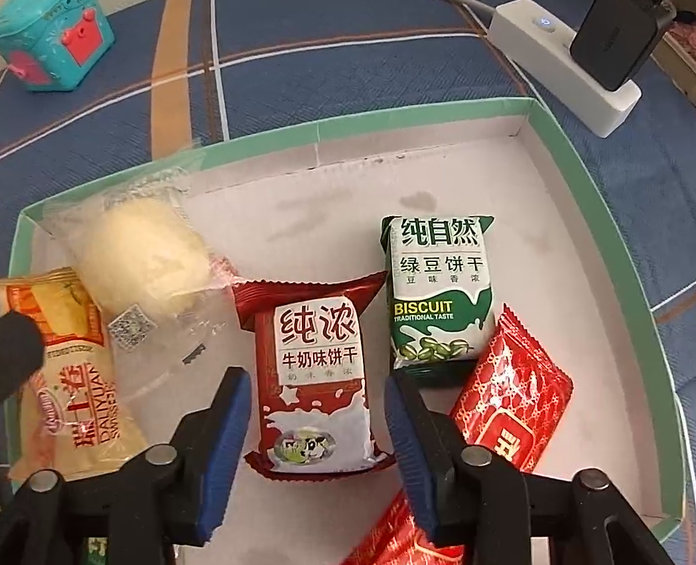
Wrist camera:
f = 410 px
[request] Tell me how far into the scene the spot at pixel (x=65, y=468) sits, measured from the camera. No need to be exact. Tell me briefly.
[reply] Roughly 5in from the viewpoint.
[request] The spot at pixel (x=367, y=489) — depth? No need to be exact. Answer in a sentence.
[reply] It's 6in away.
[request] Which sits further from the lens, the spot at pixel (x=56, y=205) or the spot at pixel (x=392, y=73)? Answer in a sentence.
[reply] I'd go with the spot at pixel (x=392, y=73).
